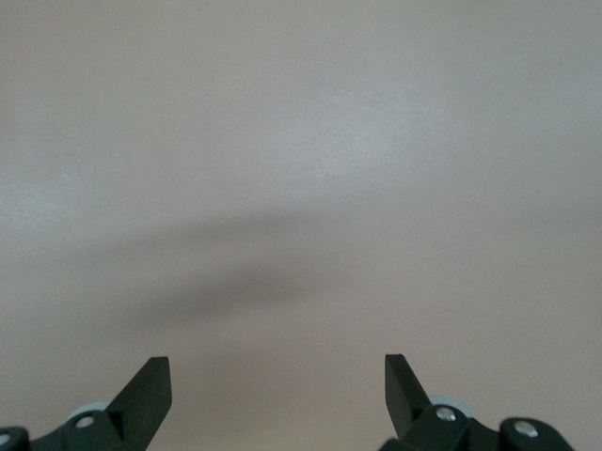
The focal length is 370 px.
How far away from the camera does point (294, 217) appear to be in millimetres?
542

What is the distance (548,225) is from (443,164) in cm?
19.0

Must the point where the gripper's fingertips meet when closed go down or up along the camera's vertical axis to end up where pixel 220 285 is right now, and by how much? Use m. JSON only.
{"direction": "down", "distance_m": 0.029}

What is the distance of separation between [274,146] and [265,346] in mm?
307

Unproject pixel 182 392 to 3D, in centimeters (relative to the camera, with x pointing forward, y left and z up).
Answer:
(57.5, 19.3, -26.3)

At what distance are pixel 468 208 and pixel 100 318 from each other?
0.587m

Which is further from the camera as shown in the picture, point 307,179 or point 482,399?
point 482,399

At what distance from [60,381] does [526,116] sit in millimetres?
817

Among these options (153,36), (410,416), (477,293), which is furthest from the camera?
(477,293)

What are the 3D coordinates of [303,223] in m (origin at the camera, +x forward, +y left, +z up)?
(0.543, 0.000, 0.006)

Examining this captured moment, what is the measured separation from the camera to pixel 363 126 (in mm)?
526

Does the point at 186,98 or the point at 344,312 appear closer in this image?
the point at 186,98

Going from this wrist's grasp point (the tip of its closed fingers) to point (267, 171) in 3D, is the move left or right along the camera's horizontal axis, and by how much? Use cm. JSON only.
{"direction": "left", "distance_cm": 4.1}

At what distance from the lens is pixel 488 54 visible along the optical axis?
0.515 m

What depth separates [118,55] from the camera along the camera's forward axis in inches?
19.95

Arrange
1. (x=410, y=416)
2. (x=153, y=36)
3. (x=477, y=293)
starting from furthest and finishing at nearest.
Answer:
(x=477, y=293)
(x=153, y=36)
(x=410, y=416)

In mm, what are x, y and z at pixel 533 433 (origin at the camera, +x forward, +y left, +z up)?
(92, -59, -53)

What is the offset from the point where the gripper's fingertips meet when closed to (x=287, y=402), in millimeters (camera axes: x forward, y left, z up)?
(417, 15, -222)

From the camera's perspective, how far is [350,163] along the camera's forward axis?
53.3 cm

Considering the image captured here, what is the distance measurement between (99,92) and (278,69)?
0.845 ft

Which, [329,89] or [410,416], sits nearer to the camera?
[410,416]

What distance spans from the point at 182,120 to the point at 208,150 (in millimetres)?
56

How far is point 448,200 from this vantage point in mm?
542

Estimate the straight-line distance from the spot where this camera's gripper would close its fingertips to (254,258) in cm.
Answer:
39.1

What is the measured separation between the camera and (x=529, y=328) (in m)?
0.571

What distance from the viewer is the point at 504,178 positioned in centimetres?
53.9

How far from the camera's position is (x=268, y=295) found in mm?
557
